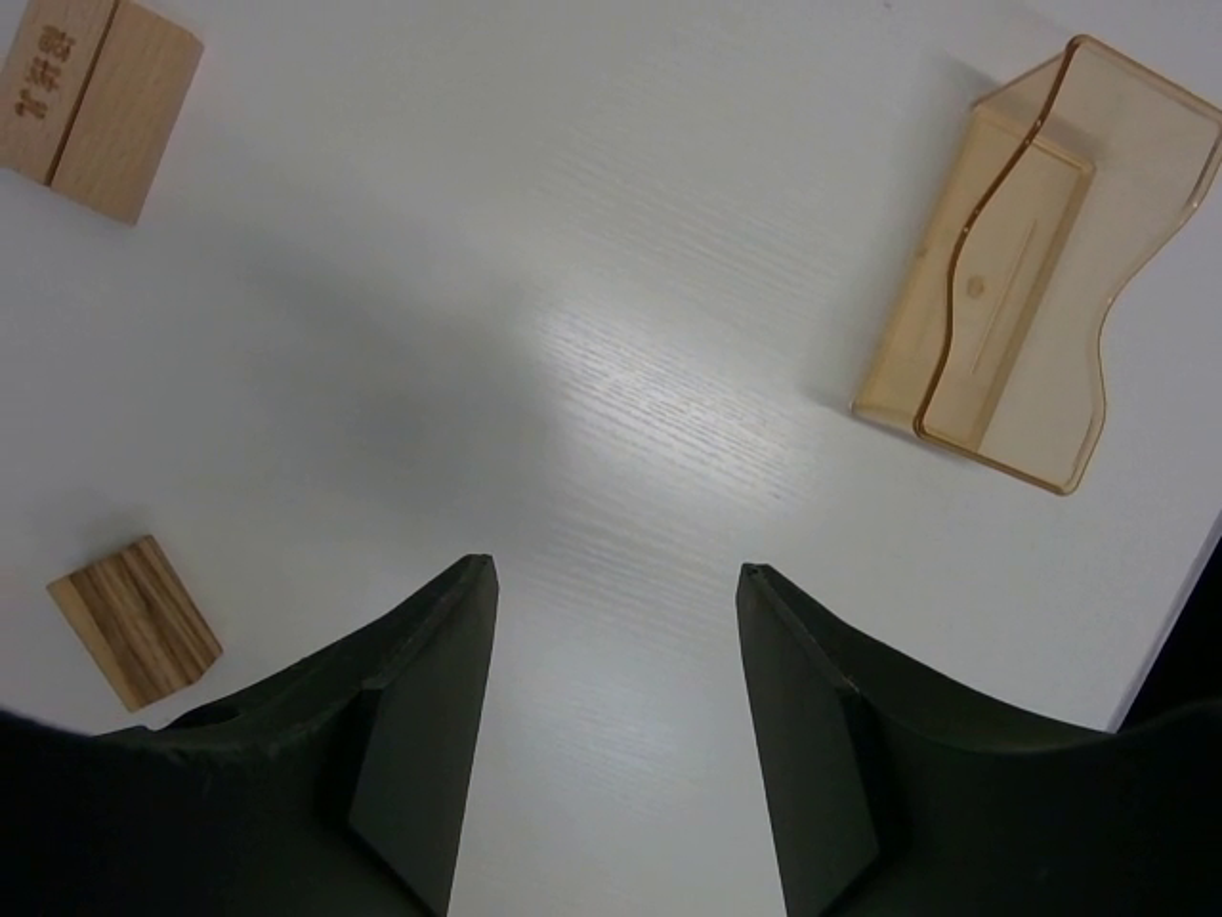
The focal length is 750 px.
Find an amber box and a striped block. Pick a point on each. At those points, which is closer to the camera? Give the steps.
Amber box: at (1003, 316), depth: about 35.7 cm
Striped block: at (130, 621), depth: about 28.9 cm
Depths: 28.9 < 35.7
Closer to the camera: striped block
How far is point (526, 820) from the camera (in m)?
0.36
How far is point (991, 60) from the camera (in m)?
0.34
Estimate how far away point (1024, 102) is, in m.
0.33
